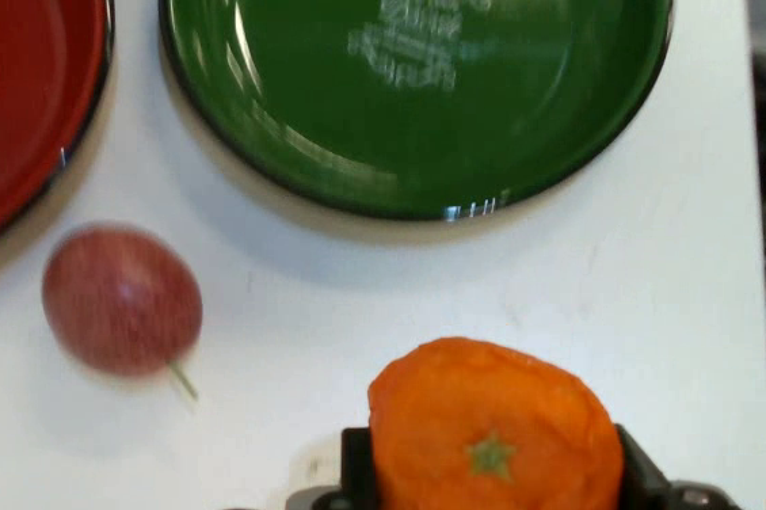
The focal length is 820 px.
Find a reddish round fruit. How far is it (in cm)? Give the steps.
Location: (122, 300)
Endpoints: (61, 242), (178, 359)
Size in pixels = sqrt((178 - 61)^2 + (359 - 242)^2) = 165 px
True size: about 6.5 cm
Depth = focal length * true size / size in pixels = 820 * 6.5 / 165 = 32.3 cm
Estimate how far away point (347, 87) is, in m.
0.385
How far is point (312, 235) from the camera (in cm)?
37.2
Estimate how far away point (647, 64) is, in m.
0.358
